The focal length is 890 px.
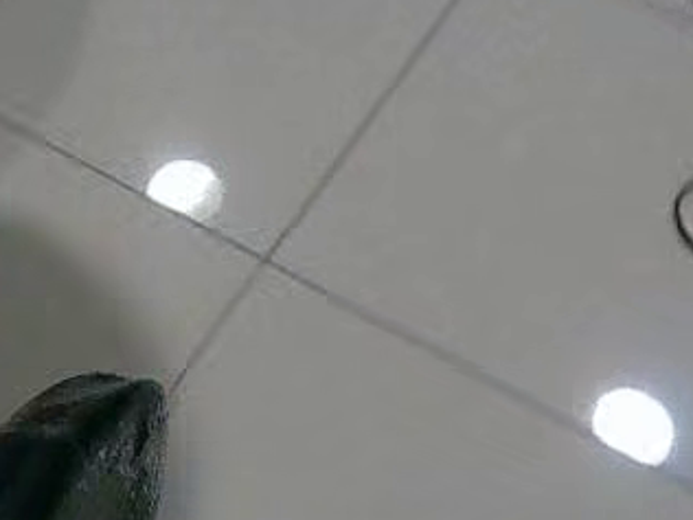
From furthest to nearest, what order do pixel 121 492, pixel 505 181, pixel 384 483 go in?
pixel 505 181, pixel 384 483, pixel 121 492

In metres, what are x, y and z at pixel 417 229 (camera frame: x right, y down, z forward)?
(0.073, -0.031, 0.919)

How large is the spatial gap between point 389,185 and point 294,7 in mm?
268

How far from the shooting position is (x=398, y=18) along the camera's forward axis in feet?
3.491

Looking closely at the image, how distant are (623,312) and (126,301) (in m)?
0.488

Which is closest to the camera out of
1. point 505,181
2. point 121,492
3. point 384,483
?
point 121,492

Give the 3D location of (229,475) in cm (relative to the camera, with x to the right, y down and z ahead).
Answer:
(-10.4, 19.0, 78.4)

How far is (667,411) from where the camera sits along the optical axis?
0.820 meters

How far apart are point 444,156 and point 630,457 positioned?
0.370 metres

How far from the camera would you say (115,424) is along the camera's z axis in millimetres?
85

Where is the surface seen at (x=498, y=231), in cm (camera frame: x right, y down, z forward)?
(15.6, -2.9, 91.8)

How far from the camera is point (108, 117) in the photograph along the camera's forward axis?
978 mm

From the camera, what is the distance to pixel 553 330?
86.3cm

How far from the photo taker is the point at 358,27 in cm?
105.4

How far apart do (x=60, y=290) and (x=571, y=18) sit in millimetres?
660

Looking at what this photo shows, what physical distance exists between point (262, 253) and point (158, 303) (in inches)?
4.42

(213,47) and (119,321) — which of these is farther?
(213,47)

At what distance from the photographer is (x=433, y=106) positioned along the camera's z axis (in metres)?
0.999

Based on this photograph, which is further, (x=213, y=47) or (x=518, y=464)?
(x=213, y=47)

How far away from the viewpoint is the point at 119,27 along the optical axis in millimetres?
1040

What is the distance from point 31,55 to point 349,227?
1.337 feet

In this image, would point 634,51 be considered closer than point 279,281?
No

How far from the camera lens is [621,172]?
959mm
